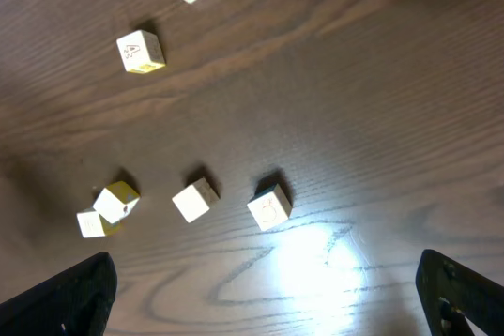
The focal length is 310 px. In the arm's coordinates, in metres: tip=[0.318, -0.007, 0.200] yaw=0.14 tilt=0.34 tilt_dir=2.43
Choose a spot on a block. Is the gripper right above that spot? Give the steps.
Block: at (194, 200)
Spot straight below the gripper: (310, 165)
Offset right in the image ≈ -0.110 m
Offset up in the image ≈ -0.036 m
Image right, in the arm's axes = (cos(yaw), sin(yaw)) = (cos(0.14), sin(0.14)) = (0.990, 0.140)
Image up, in the arm's axes = (-sin(yaw), cos(yaw)) = (-0.140, 0.990)
Move = offset right · image right + offset up · image up = -0.110 · (0.990, 0.140) + (-0.036) · (-0.140, 0.990) = (-0.104, -0.051) m
Target = tip + move = (0.318, -0.007) + (-0.104, -0.051) = (0.214, -0.058) m
Length of the move = √((-0.104)² + (-0.051)²) = 0.116 m
Lined up (within 0.02 m)? 0.116 ≥ 0.02, so no
